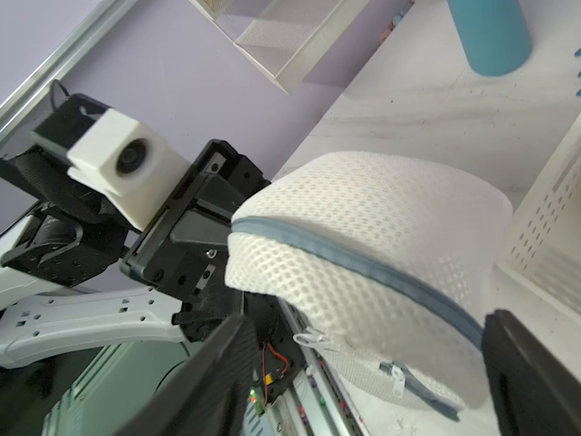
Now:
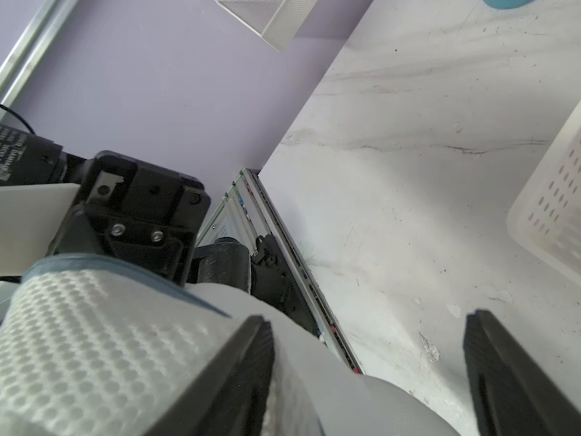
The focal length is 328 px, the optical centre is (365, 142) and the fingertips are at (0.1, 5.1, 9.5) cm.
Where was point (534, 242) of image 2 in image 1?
[517, 272]
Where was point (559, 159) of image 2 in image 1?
[536, 201]
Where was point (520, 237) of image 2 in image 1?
[505, 267]
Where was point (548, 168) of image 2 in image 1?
[527, 209]
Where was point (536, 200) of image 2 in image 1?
[517, 236]
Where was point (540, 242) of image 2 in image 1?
[521, 273]
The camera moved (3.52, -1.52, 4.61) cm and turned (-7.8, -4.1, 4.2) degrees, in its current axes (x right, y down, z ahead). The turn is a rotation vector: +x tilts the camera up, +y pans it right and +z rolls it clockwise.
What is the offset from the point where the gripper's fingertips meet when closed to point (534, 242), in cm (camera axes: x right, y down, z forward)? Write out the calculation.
Match in image 1: (517, 272)
Lens distortion: small, but non-square pixels can throw off triangulation
Estimated depth ≈ 27.1 cm
Right of the camera ≈ 14.0 cm
Down from the camera ≈ 7.7 cm
Offset = (right, down, depth) − fingertips = (14.0, 7.7, 27.1) − (0.1, 5.1, 9.5) = (13.9, 2.6, 17.6) cm
Would closing now pinch that exact spot? no
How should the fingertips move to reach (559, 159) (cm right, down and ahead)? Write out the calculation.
Match in image 1: (536, 201)
Lens distortion: small, but non-square pixels can throw off triangulation
Estimated depth ≈ 26.7 cm
Right of the camera = (x − centre x) × depth ÷ focal length = (559 − 365) × 26.7 ÷ 328 = 15.8 cm
Down from the camera = (y − centre y) × depth ÷ focal length = (159 − 142) × 26.7 ÷ 328 = 1.4 cm
Offset = (right, down, depth) − fingertips = (15.8, 1.4, 26.7) − (0.1, 5.1, 9.5) = (15.7, -3.7, 17.2) cm
Would closing now pinch that exact spot? no
